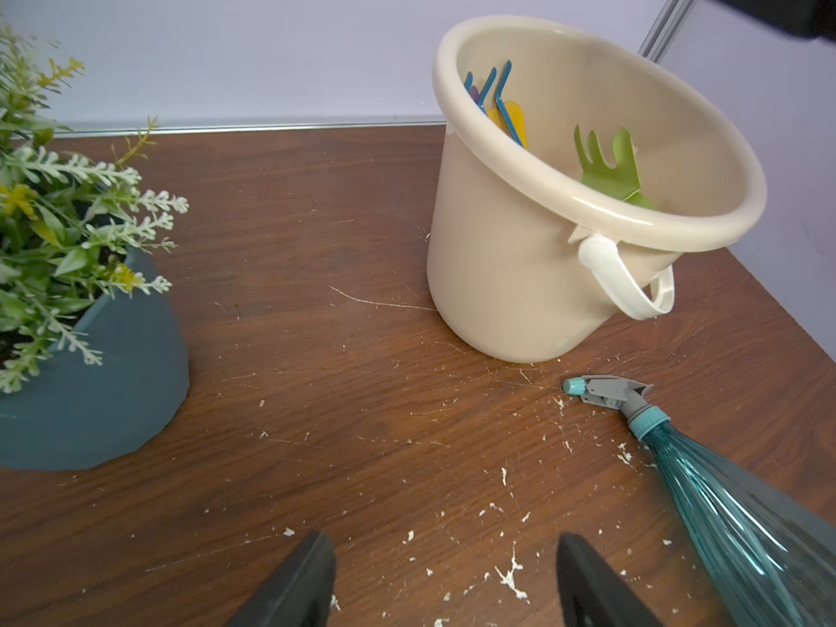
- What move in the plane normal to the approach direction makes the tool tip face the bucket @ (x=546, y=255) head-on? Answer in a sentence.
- To center the bucket @ (x=546, y=255) on the tool axis, the gripper moves 6.2 cm to the right and 3.5 cm up.
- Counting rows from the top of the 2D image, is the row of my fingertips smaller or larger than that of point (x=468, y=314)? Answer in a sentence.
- The row number is larger for the fingertips.
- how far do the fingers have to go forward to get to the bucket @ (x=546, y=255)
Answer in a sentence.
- Moving straight along its axis, the tool tip reaches the level of the bucket @ (x=546, y=255) after 13.9 cm.
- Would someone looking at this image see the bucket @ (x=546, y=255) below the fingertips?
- No.
